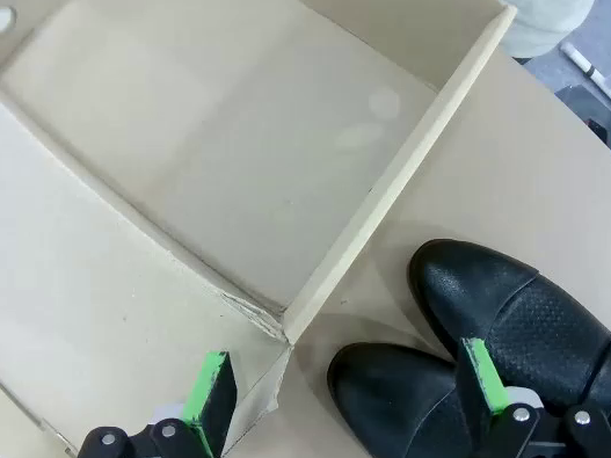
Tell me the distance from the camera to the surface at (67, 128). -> 11.1 inches
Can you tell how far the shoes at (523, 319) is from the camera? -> 9.2 inches
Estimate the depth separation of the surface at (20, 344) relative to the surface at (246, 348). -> 2.2 inches
